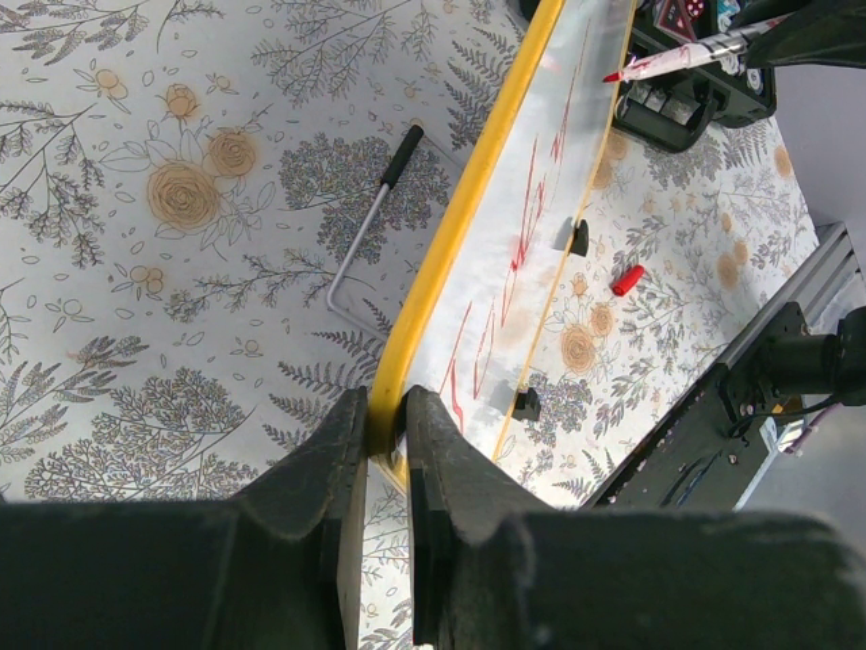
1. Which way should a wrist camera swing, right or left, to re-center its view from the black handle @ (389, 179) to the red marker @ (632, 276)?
Right.
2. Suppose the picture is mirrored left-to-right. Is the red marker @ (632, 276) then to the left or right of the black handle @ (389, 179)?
Left.
